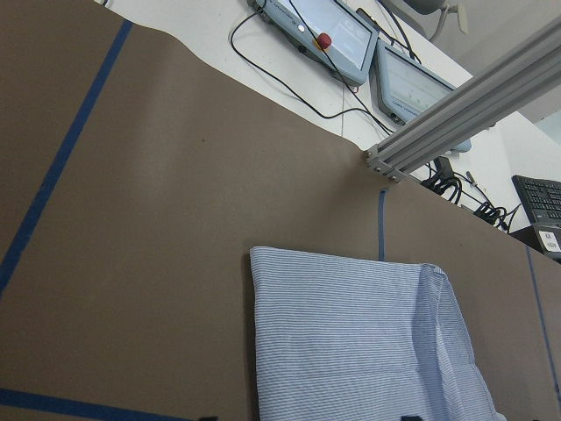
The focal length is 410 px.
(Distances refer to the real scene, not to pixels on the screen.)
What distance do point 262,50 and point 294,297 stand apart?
0.505 meters

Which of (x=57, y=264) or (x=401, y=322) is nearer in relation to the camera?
(x=57, y=264)

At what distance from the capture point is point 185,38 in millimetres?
658

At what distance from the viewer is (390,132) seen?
0.885 meters

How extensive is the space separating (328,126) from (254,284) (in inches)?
17.42

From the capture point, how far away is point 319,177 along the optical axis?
0.545 m

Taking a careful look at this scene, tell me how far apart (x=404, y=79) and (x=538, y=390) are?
68.4 cm

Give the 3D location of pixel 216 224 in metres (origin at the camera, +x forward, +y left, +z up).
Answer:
(0.426, 0.068, -0.012)

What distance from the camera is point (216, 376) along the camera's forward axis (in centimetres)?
36.3

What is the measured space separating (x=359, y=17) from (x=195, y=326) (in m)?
0.838

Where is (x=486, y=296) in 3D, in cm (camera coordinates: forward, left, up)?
(65.4, -32.9, -13.5)

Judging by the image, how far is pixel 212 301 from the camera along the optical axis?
0.390 meters

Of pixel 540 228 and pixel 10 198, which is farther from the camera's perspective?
pixel 540 228

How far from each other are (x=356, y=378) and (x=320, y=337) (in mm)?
60

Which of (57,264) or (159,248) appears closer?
(57,264)

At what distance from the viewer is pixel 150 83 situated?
0.451 metres

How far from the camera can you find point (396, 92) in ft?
2.994

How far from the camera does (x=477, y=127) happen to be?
1.669ft

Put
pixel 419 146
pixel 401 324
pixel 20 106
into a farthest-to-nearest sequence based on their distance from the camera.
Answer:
pixel 419 146 > pixel 401 324 > pixel 20 106

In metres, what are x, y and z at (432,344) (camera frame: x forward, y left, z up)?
(0.534, -0.199, -0.172)

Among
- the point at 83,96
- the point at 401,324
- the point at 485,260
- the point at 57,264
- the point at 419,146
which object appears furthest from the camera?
the point at 485,260

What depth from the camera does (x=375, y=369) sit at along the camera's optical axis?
462 mm

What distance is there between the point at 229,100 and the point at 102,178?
19.8 cm
